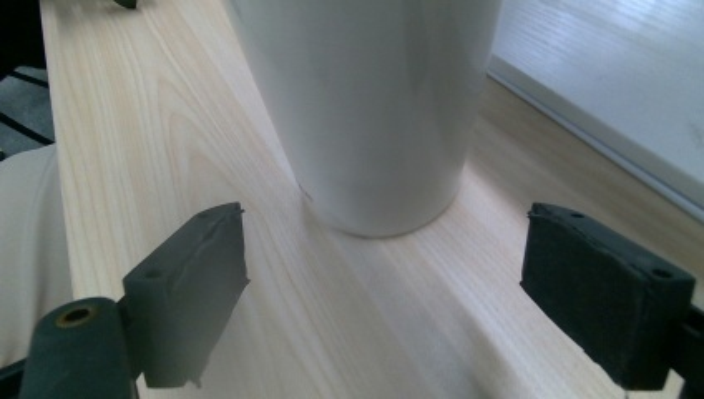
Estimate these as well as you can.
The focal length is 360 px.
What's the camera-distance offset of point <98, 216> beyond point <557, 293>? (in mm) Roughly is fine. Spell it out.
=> One hundred two millimetres
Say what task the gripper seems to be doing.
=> Reaching to grasp a container
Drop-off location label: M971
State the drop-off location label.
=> M971
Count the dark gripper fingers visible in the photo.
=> Two
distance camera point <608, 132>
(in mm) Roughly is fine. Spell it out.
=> One hundred sixty millimetres
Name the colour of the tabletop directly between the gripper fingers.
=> The tabletop is a light tan wood colour.
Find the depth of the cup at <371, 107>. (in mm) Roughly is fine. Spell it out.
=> One hundred two millimetres
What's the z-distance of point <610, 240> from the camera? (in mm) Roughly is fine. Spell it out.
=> Seventy-two millimetres
